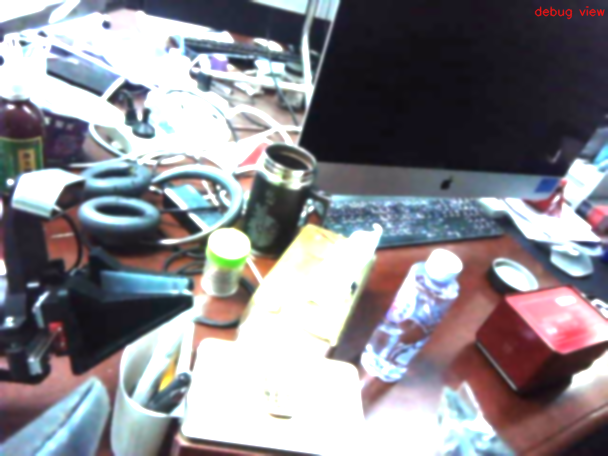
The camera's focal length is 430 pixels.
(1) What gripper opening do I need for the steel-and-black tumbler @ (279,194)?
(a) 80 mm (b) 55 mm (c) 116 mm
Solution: a
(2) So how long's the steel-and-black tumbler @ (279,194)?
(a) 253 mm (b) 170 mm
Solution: b
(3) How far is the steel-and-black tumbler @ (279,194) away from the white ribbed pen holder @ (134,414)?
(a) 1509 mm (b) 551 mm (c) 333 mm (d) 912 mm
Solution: c
